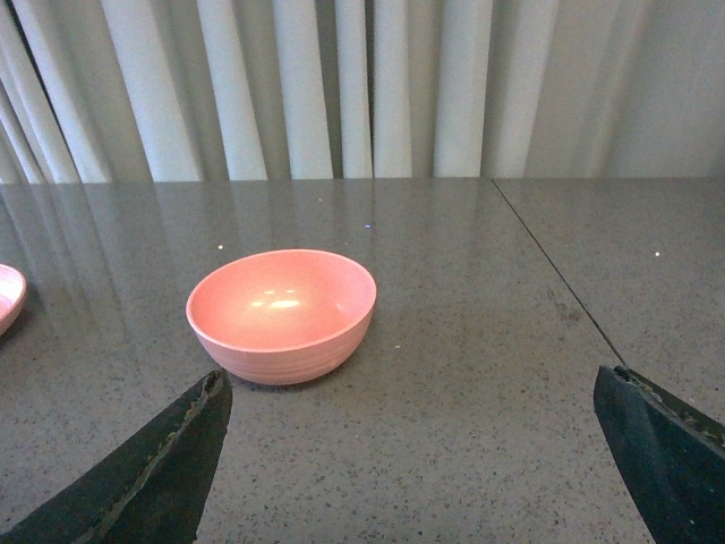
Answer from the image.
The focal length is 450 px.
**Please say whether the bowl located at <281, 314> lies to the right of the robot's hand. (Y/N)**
N

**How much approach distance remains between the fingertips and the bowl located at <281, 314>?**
Roughly 250mm ahead of the tips.

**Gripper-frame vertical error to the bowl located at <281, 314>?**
It's 156mm down in the gripper's frame.

